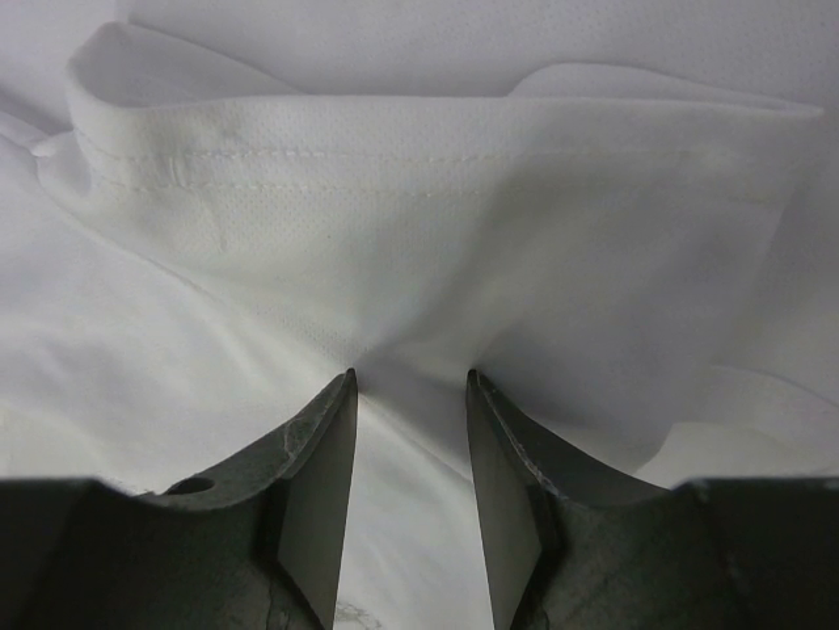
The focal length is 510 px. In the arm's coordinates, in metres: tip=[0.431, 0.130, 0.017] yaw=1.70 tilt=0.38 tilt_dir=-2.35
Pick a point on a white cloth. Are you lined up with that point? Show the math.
White cloth: pixel (540, 193)
Going straight down, the gripper lands at: (417, 370)
Gap right in the image: about 0.030 m
Gap up in the image: about 0.059 m
Image right, in the arm's axes = (cos(yaw), sin(yaw)) = (cos(1.70), sin(1.70)) = (-0.129, 0.992)
Image up, in the arm's axes = (-sin(yaw), cos(yaw)) = (-0.992, -0.129)
Move = gap right * image right + gap up * image up = 0.030 * (-0.129, 0.992) + 0.059 * (-0.992, -0.129) = (-0.062, 0.022) m
New position = tip + move = (0.431, 0.130) + (-0.062, 0.022) = (0.369, 0.152) m
Length of the move = sqrt((-0.062)^2 + 0.022^2) = 0.066 m
Lined up (within 0.02 m)? 0.066 >= 0.02, so no
